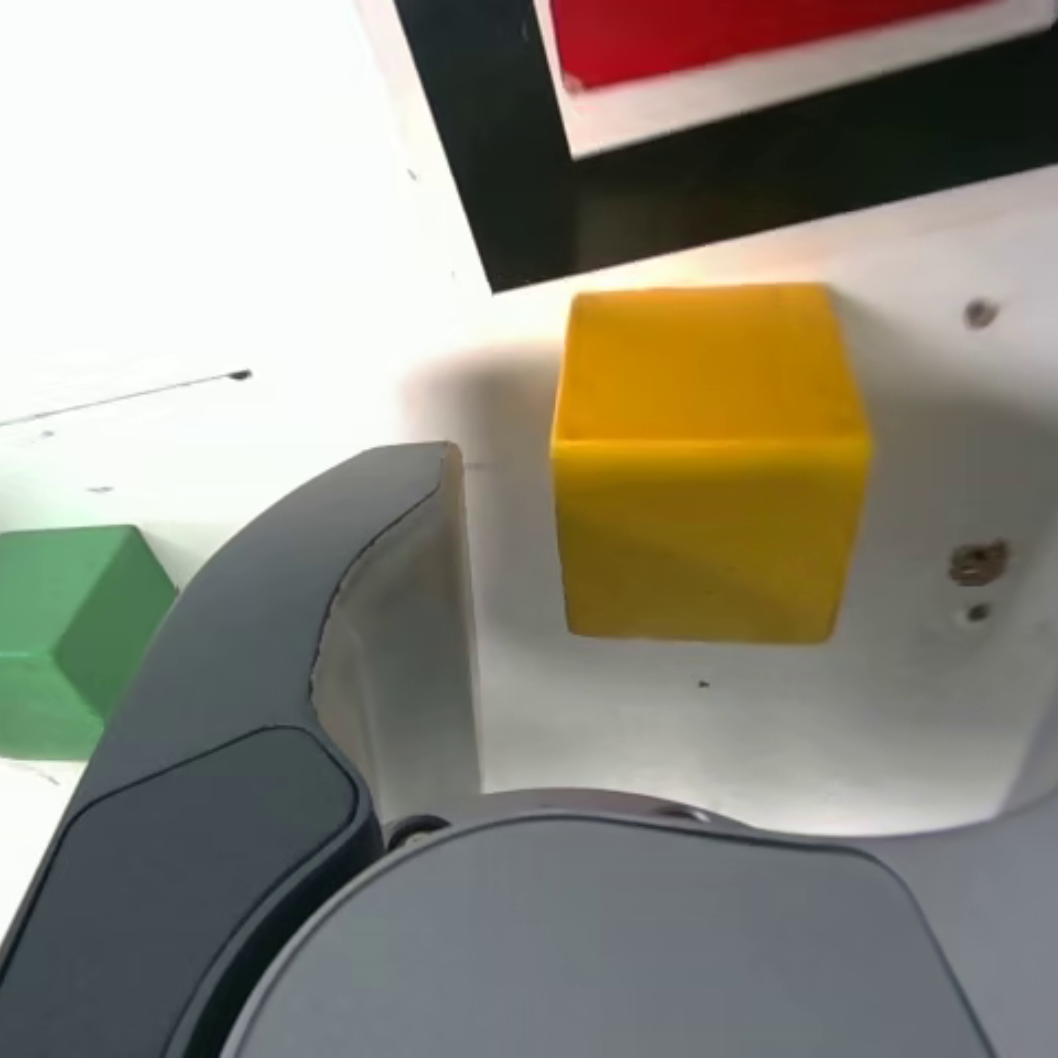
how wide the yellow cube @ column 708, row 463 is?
3.9 cm
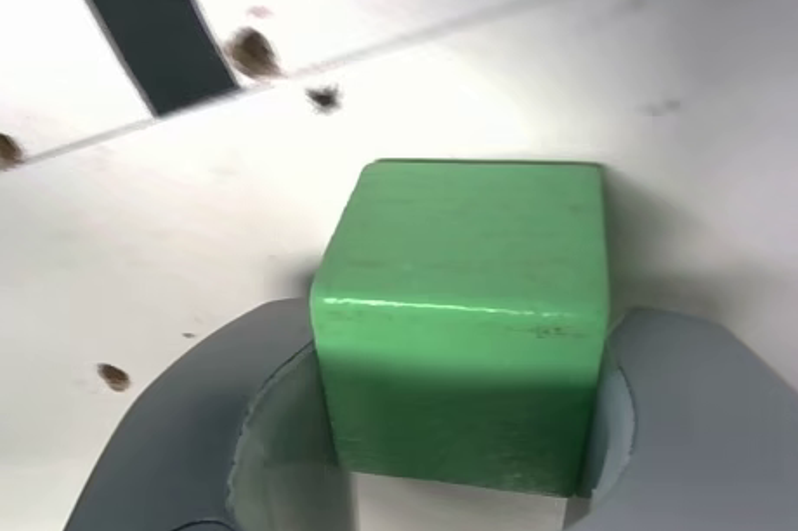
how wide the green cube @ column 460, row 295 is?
4.0 cm
